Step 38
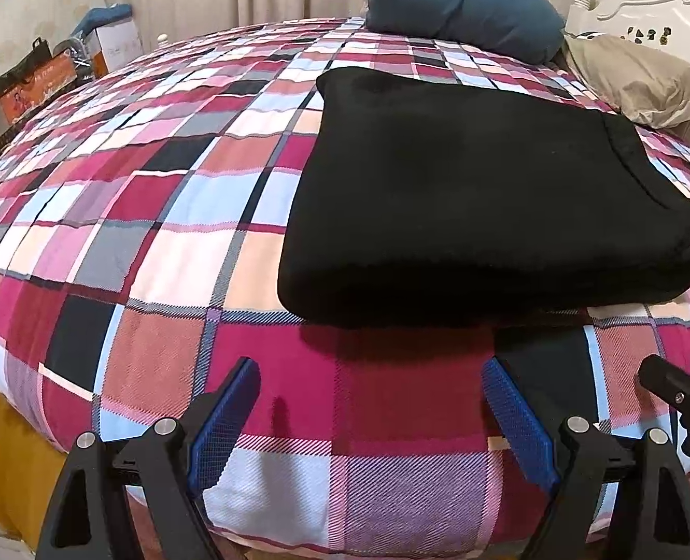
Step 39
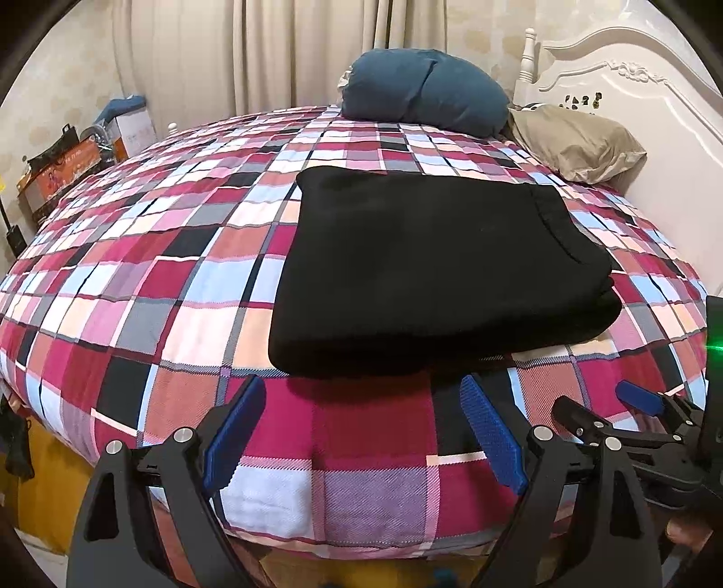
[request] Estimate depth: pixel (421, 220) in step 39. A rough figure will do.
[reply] 212 millimeters
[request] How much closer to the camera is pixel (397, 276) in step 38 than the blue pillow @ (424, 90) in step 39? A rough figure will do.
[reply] 503 millimeters
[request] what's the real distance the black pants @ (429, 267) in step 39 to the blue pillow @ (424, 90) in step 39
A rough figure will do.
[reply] 745 millimeters
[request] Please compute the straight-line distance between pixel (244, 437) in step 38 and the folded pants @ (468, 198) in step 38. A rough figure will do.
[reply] 143 millimeters
